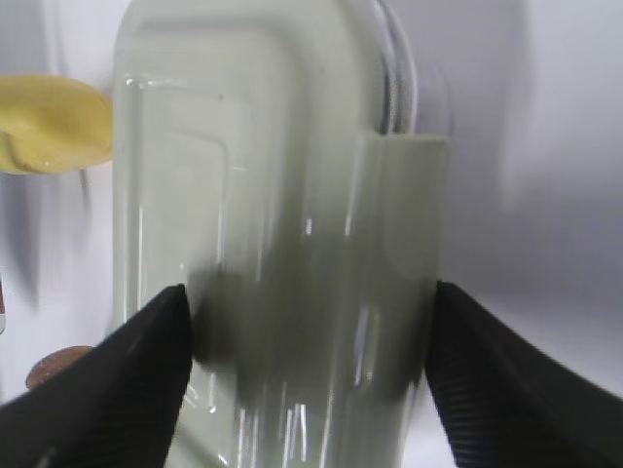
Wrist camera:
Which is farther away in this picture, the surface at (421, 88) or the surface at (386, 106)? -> surface at (421, 88)
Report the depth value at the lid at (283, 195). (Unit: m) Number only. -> 0.100
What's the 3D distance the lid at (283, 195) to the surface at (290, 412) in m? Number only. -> 0.051
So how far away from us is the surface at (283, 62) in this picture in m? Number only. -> 0.097
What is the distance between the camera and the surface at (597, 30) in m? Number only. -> 0.111
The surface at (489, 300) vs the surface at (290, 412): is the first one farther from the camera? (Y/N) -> Y
